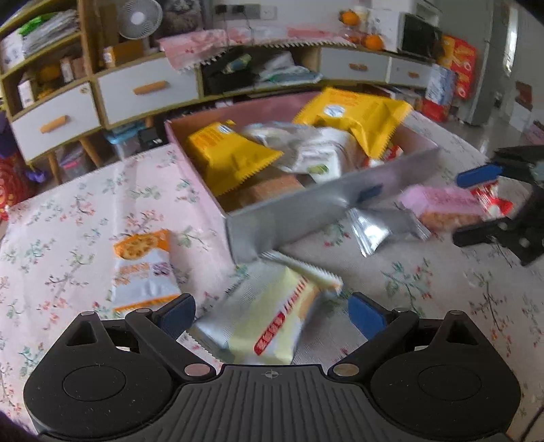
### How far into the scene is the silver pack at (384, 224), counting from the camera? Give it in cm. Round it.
18cm

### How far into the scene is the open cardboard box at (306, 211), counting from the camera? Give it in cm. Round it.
17cm

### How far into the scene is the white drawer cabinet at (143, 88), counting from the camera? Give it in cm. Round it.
70cm

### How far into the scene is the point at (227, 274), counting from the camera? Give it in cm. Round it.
17cm

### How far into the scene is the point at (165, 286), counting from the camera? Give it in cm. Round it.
16cm

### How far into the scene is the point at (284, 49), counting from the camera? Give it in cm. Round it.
94cm

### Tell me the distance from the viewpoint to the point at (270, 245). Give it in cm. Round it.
18cm

